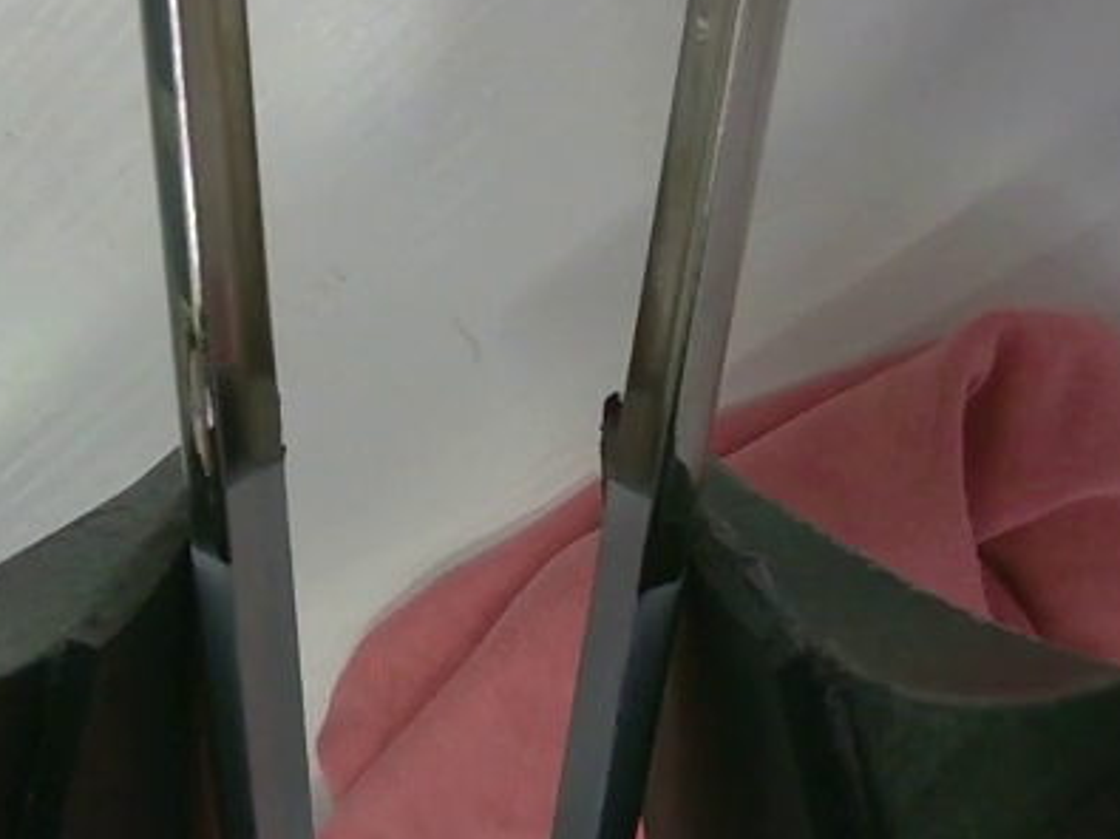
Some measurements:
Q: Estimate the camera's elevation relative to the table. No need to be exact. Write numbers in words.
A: Eight inches
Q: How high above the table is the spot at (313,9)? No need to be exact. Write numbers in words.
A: Zero inches
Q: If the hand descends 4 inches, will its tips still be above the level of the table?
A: No
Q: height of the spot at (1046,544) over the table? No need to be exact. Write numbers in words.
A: One inch
